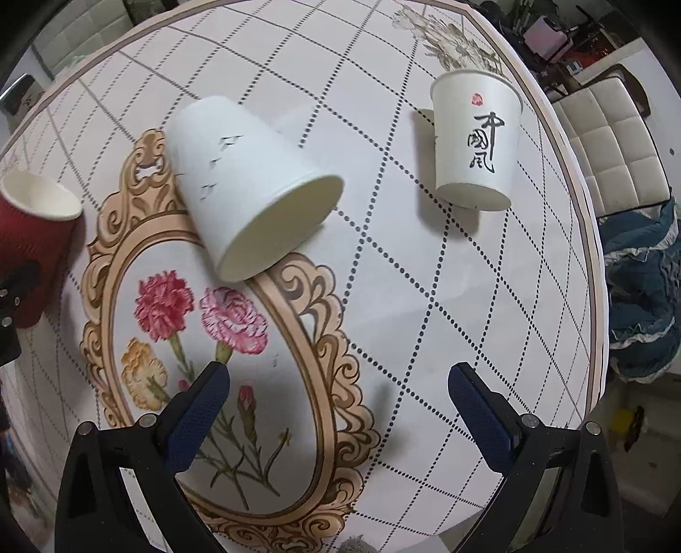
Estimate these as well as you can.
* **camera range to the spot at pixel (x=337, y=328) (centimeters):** 15.7
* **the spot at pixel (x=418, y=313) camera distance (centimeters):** 16.6
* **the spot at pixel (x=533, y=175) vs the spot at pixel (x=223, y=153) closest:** spot at pixel (x=223, y=153)
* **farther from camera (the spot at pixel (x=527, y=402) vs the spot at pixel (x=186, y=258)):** spot at pixel (x=527, y=402)
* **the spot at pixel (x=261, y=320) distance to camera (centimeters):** 15.0
